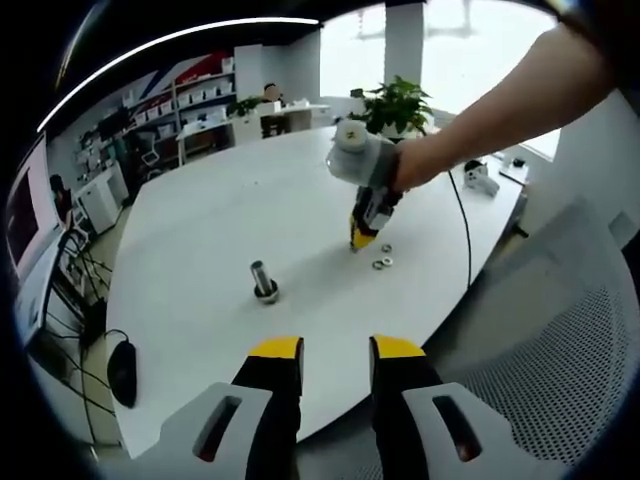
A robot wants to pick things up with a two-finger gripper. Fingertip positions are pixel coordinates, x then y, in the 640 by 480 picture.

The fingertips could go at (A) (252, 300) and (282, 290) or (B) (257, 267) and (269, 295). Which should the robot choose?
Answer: B

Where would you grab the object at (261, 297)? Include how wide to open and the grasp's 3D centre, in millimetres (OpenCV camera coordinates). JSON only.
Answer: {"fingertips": [[249, 286], [276, 276]], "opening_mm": 41, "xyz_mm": [-94, 51, 274]}

